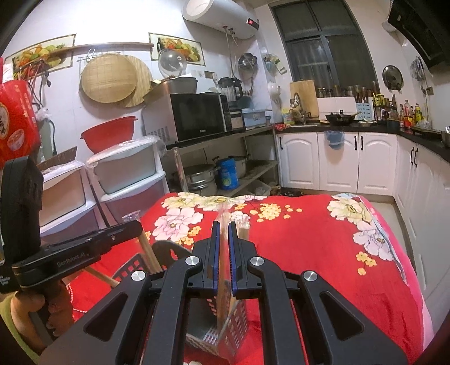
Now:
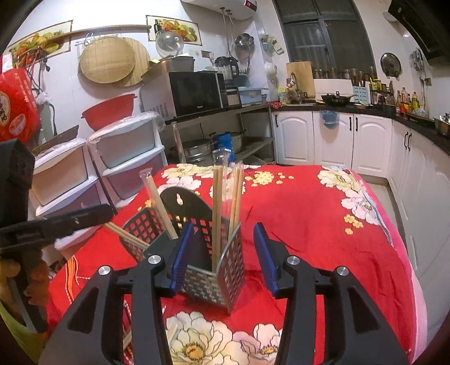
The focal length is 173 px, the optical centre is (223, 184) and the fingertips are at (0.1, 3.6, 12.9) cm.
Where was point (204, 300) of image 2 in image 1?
[204, 351]
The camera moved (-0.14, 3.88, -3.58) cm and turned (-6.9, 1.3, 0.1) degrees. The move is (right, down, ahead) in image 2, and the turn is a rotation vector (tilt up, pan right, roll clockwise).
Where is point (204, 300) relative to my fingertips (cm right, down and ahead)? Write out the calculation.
In image 1: (204, 351)
Lens distortion: too large to triangulate
Estimated depth ≈ 21.4 cm
Right of the camera ≈ -2.7 cm
Down from the camera ≈ 17.3 cm
Offset = (right, down, depth) - fingertips = (-2.7, 17.3, 21.4) - (0.1, 3.6, 12.9) = (-2.8, 13.7, 8.5) cm
Between the fingers? no
